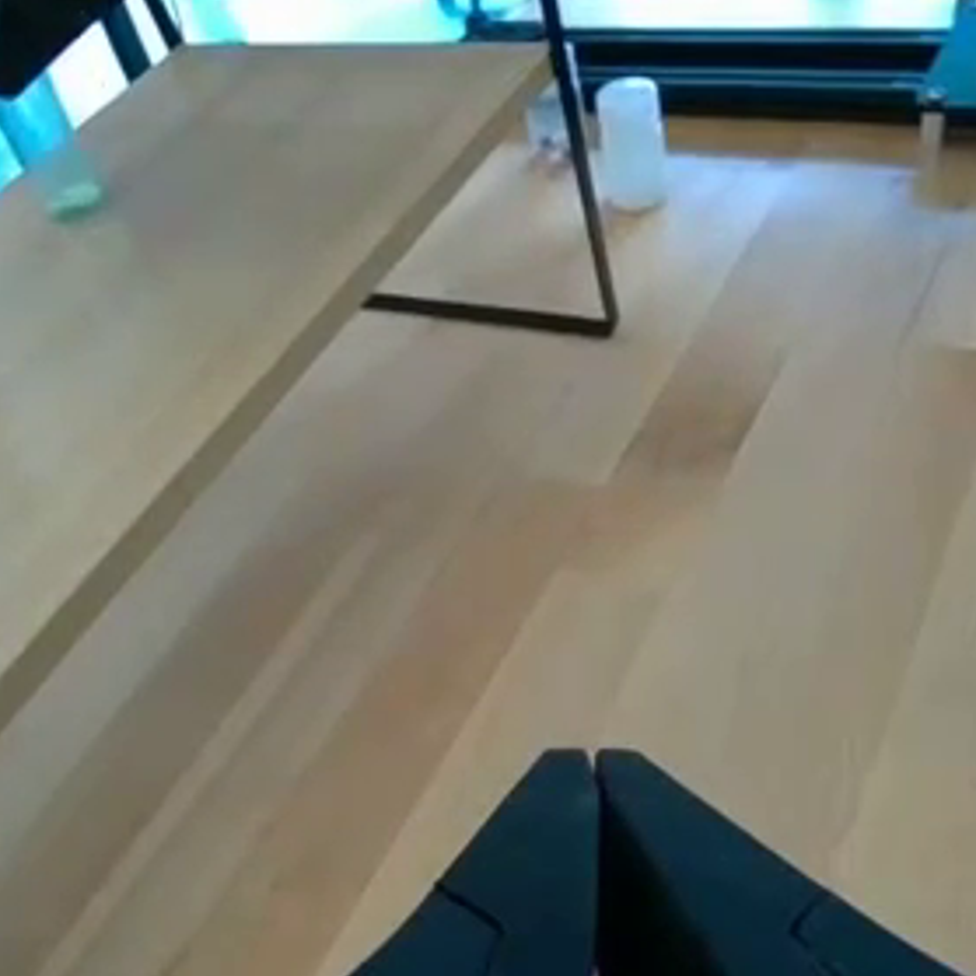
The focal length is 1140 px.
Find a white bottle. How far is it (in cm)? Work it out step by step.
Position in the image: (631, 159)
Edge pixels: (628, 78), (633, 207)
Apparent size = √((633 - 628)² + (207 - 78)²) = 129 px
Physical size ≈ 6.6 cm
Depth = focal length × physical size / apparent size = 1140 × 6.6 / 129 = 58.3 cm
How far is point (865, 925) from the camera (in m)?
0.07
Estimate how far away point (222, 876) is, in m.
0.40
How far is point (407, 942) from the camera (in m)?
0.07
